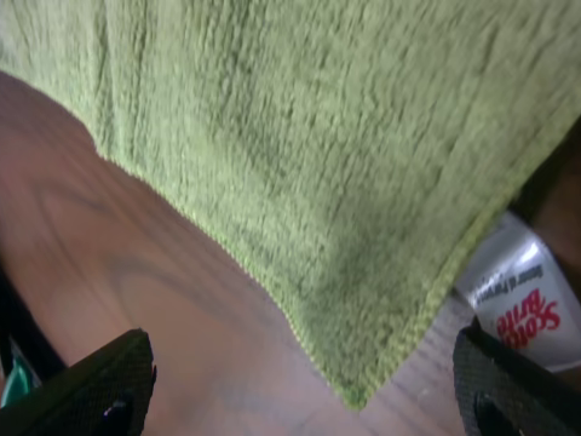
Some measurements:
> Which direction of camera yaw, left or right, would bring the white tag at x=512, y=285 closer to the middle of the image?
right
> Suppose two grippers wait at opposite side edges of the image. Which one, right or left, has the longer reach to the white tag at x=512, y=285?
left
